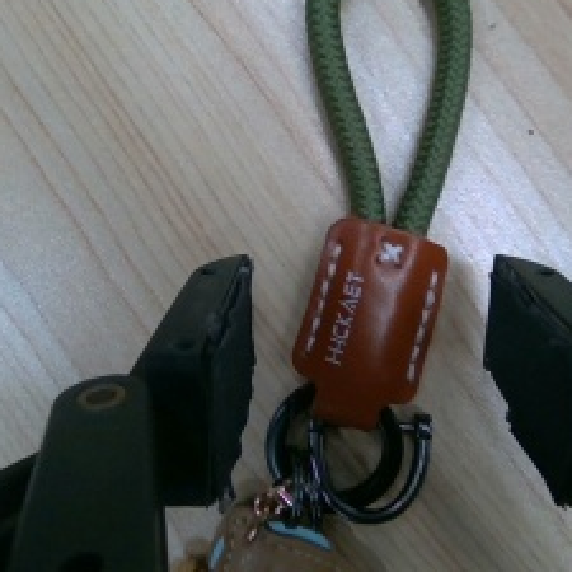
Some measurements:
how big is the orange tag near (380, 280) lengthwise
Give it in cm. It measures roughly 3.8 cm.
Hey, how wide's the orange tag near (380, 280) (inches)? Approximately 1.0 in.
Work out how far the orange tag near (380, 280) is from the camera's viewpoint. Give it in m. 0.105 m from the camera.
